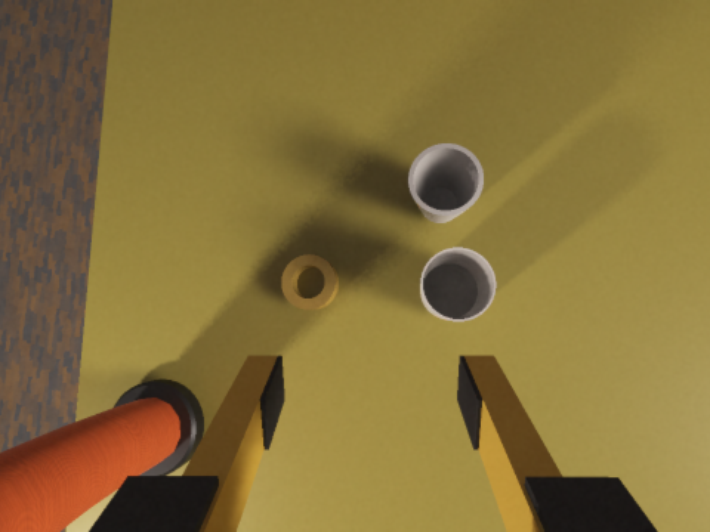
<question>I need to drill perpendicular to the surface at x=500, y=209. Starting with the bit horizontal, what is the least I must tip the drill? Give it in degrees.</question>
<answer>90</answer>
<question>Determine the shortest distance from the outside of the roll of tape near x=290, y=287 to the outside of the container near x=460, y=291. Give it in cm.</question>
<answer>7.9</answer>
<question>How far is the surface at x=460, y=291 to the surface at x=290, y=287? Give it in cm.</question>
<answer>16.2</answer>
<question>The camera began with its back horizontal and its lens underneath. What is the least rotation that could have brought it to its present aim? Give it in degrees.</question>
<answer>10</answer>
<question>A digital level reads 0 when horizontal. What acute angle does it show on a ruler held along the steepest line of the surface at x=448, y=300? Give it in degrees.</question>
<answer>0</answer>
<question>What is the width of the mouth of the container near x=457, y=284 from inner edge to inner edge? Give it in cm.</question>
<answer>5.4</answer>
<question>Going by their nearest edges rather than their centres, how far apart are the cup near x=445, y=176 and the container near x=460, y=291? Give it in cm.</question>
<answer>2.7</answer>
